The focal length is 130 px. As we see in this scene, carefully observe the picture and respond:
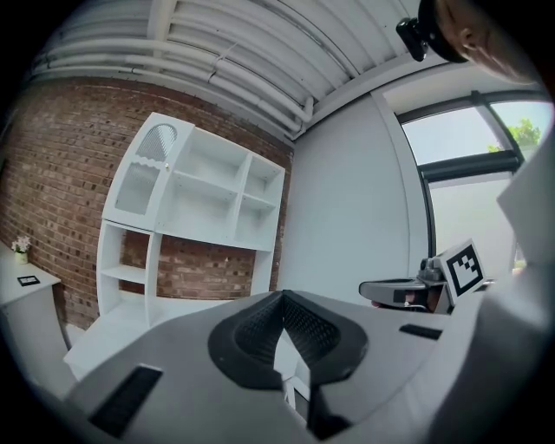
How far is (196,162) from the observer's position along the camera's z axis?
811 mm

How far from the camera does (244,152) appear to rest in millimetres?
840

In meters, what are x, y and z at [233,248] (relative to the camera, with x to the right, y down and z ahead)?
(-0.375, 0.211, 1.036)

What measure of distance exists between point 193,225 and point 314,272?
941mm

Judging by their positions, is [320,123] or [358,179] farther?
[320,123]

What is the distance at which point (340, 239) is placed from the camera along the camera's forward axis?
0.856 m

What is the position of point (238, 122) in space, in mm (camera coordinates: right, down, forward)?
(-420, -1051, 1139)

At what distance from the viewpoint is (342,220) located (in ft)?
2.864

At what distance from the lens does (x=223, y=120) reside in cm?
103.6

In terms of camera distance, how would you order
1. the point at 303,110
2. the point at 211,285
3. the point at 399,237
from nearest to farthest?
the point at 399,237 → the point at 211,285 → the point at 303,110

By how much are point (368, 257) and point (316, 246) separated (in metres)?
0.400

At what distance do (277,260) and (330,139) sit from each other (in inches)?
52.50

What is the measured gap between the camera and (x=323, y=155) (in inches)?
45.34

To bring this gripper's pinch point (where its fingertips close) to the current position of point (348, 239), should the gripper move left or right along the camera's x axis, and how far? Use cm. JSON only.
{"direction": "right", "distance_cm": 45.3}

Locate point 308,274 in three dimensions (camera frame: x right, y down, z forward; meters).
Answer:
(0.234, 0.415, 0.996)

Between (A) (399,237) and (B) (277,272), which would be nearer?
(A) (399,237)

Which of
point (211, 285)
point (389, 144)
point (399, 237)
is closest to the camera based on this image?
point (399, 237)

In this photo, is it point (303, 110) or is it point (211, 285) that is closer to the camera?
point (211, 285)

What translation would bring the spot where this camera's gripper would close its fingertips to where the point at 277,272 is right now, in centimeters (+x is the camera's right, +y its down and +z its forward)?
(-2.9, 45.1, 116.2)

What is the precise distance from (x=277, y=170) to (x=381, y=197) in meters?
0.771

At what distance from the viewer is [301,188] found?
130.0 centimetres

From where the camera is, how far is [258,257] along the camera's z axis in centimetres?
101.1

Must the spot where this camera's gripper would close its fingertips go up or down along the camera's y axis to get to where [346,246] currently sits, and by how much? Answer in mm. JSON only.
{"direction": "down", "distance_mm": 105}

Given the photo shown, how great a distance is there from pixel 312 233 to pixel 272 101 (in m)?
1.363

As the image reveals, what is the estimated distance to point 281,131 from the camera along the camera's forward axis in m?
1.283

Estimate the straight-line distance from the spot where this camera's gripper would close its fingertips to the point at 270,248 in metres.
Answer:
0.784

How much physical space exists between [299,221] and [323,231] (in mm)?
283
